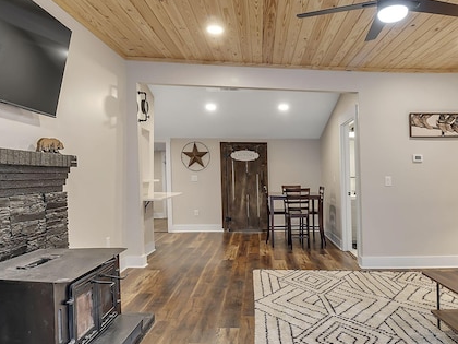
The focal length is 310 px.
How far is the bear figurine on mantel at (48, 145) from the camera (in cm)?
218.6
